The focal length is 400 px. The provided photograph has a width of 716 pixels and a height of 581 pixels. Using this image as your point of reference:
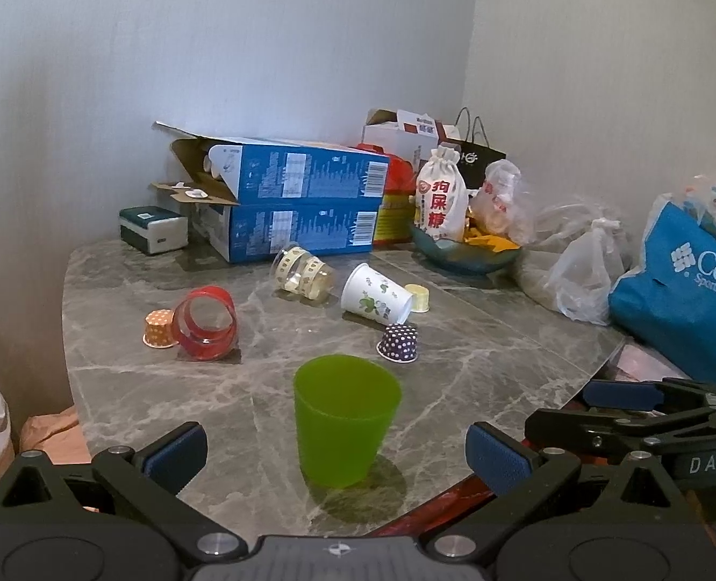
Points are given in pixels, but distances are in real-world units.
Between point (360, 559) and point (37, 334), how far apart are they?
89.7cm

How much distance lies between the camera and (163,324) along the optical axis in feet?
1.292

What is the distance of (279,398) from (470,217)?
62.8 cm

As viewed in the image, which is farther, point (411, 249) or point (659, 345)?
point (411, 249)

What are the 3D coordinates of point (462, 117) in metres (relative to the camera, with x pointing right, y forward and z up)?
(0.323, 1.124, 0.536)

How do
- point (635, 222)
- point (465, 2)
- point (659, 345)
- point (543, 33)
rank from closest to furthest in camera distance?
point (659, 345) < point (635, 222) < point (543, 33) < point (465, 2)

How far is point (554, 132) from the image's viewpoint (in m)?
0.973

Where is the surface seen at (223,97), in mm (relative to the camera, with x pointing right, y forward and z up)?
(-275, 744, 416)

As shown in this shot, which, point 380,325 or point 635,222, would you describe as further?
point 635,222

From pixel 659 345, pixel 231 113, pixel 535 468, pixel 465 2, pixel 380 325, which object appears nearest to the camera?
pixel 535 468

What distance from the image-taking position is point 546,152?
1.002 metres

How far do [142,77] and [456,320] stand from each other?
0.726m

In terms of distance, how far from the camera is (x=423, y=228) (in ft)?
2.480

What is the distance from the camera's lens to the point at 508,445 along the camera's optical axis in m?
0.106

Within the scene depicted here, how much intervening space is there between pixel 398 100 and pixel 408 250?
1.566 feet

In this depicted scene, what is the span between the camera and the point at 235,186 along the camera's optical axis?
0.589 meters

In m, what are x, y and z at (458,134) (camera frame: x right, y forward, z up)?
(0.293, 1.078, 0.456)

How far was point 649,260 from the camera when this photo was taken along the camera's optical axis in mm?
633

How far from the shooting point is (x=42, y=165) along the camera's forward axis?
1.813 ft

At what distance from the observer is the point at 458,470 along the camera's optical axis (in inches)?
11.97

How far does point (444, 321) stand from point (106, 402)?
1.460 feet

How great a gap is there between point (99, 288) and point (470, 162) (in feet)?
3.221

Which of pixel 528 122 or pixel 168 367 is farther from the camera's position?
pixel 528 122
